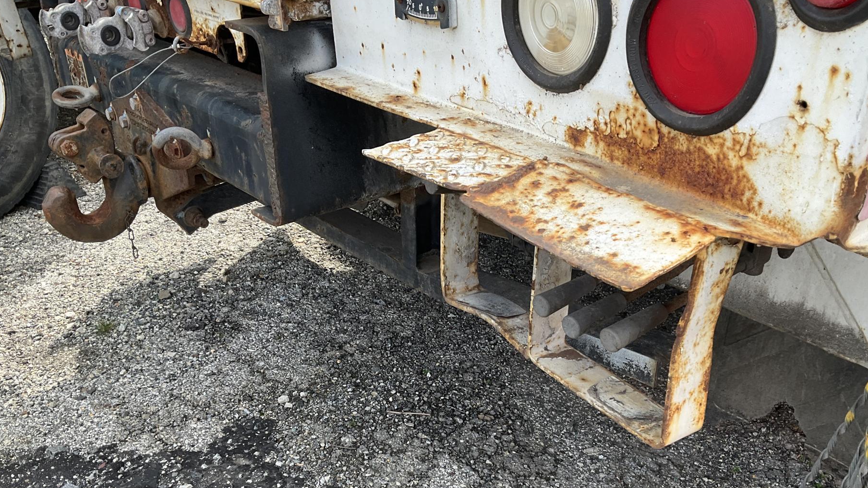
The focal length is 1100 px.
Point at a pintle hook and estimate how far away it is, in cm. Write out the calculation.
Position in the image: (106, 210)
Opposite edges: (51, 225), (148, 186)
Apparent size = √((148 − 51)² + (225 − 186)²) = 105 px
Physical size ≈ 19.0 cm
Depth = focal length × physical size / apparent size = 1100 × 19.0 / 105 = 199.0 cm
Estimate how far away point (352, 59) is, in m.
1.800
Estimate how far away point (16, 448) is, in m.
2.160
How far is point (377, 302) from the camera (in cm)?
263.3
